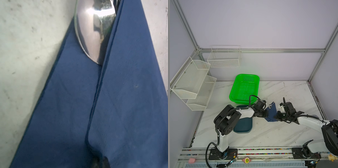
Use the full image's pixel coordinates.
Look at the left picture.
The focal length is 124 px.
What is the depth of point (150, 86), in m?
0.12
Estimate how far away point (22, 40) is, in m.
0.07
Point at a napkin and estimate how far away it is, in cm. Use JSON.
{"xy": [128, 100], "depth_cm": 10.8}
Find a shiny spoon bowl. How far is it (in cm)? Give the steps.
Position in the image: (94, 24)
Edges: (73, 17), (111, 28)
Size in pixels = √((111 - 73)² + (28 - 17)²) = 40 px
True size ≈ 2.8 cm
Distance from the camera = focal length · true size / size in pixels = 124 · 2.8 / 40 = 8.7 cm
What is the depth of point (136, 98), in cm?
11.3
